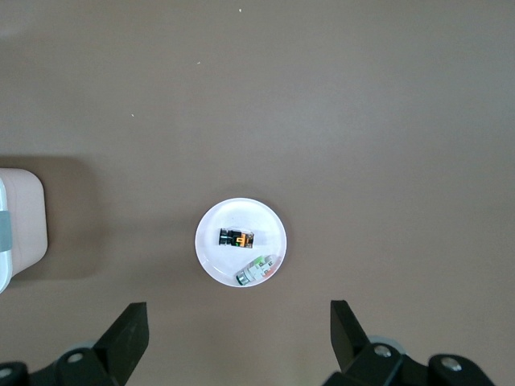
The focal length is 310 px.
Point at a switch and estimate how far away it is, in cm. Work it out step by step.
Pixel: (237, 238)
Opposite edges: (220, 236), (252, 240)
Size in the image = sqrt((252 - 220)^2 + (240 - 236)^2) = 32 px
True size: about 6.5 cm
Distance from the camera = focal length * true size / size in the image = 310 * 6.5 / 32 = 63.0 cm
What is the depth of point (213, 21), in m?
0.603
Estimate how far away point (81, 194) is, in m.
0.638
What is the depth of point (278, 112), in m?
0.621
